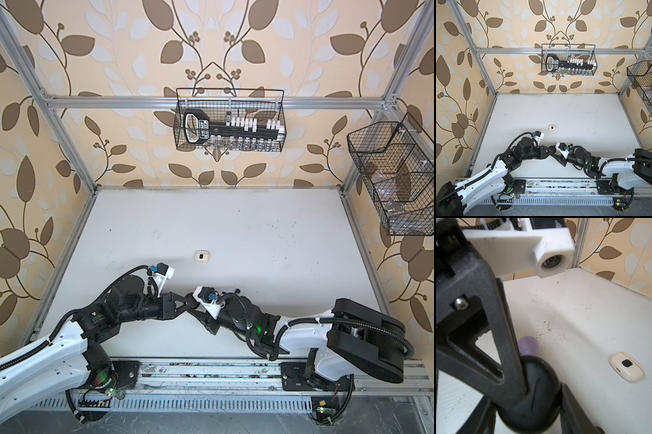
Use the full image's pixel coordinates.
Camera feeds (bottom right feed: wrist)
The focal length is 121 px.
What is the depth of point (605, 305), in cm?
42.2
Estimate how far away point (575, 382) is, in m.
0.228
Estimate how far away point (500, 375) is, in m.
0.080
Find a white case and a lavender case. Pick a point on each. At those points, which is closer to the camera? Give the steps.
White case: at (626, 367), depth ≈ 22.6 cm
Lavender case: at (528, 345), depth ≈ 26.4 cm
Comparison: 22.6 < 26.4
Closer to the camera: white case
